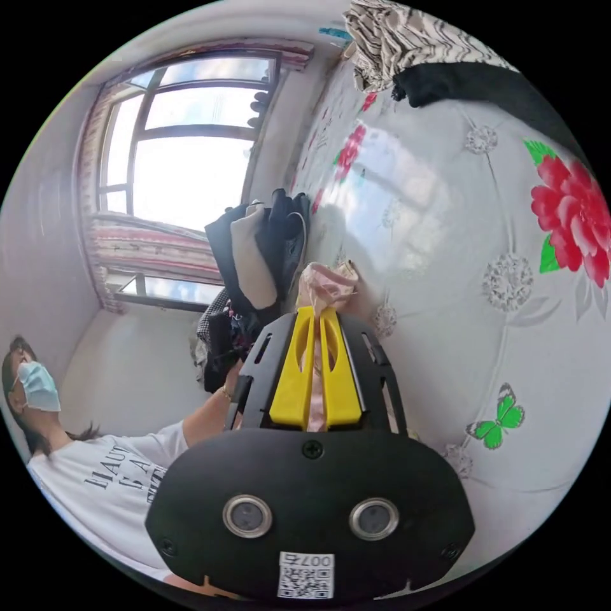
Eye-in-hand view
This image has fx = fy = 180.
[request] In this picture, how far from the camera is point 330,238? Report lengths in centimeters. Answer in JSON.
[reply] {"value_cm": 40.1}
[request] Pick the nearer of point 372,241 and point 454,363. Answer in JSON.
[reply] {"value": "point 454,363"}
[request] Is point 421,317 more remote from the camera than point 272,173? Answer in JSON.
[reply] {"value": false}
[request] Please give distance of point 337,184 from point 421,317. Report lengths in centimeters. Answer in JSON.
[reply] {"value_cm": 42.3}
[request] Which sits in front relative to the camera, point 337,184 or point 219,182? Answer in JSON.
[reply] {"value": "point 337,184"}
